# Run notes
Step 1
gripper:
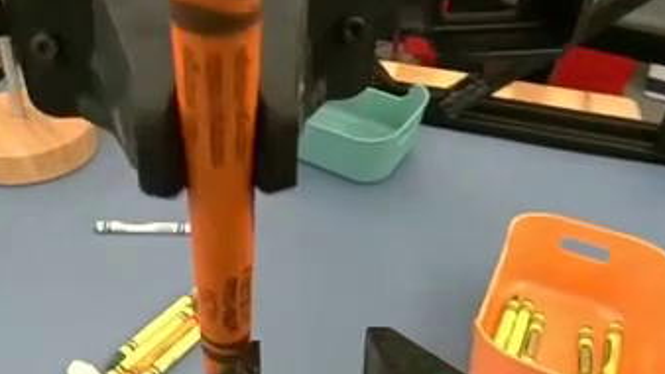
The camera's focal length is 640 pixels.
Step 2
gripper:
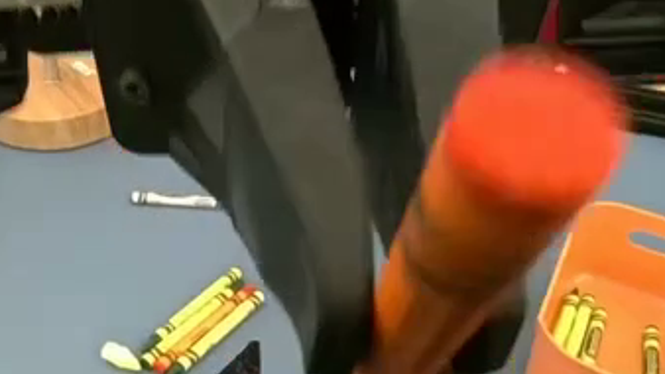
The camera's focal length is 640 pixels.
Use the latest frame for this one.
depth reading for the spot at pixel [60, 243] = 43.9 centimeters
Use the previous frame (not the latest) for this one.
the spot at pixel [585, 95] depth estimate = 82.4 centimeters
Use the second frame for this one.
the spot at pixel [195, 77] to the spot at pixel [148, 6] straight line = 1.3 centimeters
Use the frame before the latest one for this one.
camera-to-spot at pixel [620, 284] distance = 47.0 centimeters
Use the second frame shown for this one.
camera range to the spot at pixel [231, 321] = 39.3 centimeters
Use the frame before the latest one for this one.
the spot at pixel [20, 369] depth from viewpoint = 37.2 centimeters
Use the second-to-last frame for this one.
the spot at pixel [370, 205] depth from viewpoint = 57.4 centimeters
